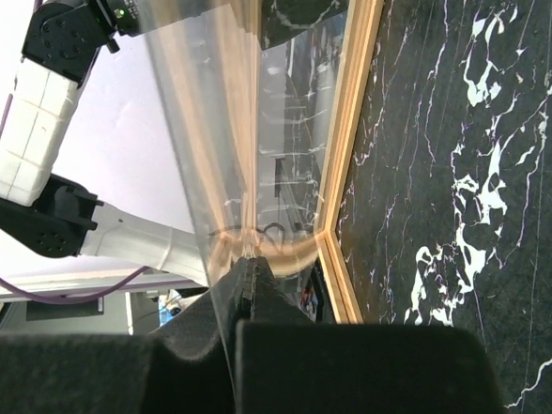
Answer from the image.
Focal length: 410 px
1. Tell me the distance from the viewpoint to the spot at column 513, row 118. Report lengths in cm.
17.5
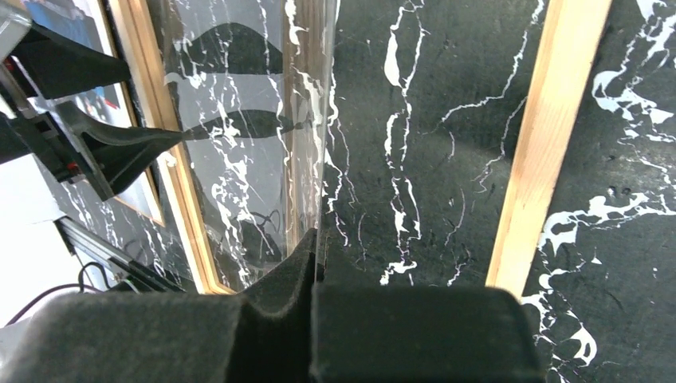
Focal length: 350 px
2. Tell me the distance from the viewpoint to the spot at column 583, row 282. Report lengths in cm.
18.2
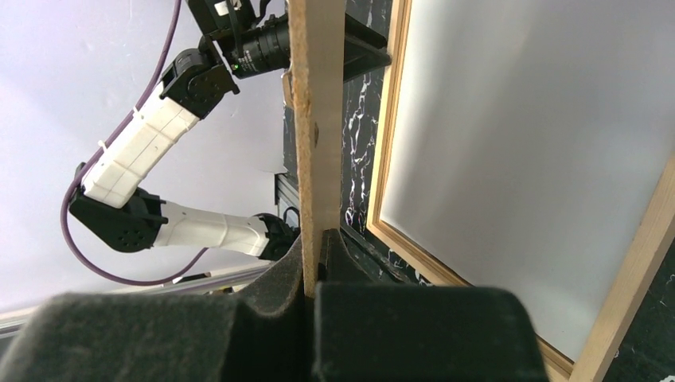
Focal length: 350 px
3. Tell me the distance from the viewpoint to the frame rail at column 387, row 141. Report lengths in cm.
49.2
